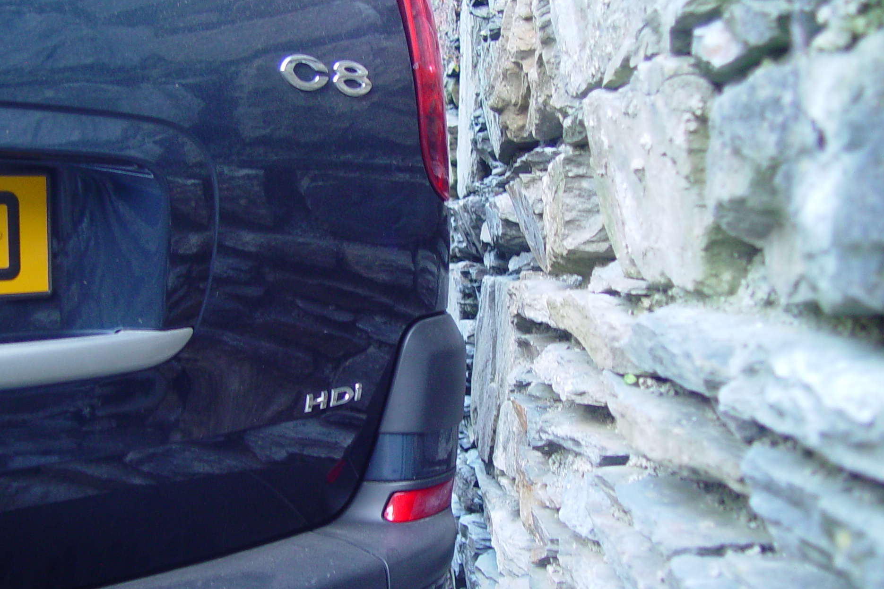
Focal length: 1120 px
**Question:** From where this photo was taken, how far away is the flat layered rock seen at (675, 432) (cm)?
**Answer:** about 92.1 centimetres

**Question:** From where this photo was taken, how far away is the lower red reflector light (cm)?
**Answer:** about 123.5 centimetres

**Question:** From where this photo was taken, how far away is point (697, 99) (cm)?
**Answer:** about 91.3 centimetres

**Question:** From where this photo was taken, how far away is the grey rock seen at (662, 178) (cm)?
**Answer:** about 98.3 centimetres

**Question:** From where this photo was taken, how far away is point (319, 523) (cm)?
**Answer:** about 117.1 centimetres

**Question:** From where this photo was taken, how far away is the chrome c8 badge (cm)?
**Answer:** about 108.5 centimetres

